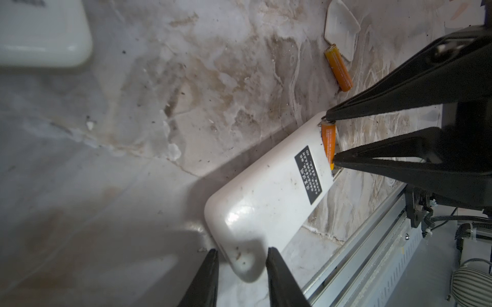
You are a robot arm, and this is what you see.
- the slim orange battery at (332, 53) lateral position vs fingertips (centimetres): right: 8
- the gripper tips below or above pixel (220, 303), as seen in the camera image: above
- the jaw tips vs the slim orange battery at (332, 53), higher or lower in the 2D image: lower
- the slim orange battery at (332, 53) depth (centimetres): 16
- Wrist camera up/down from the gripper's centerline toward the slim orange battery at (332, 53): up
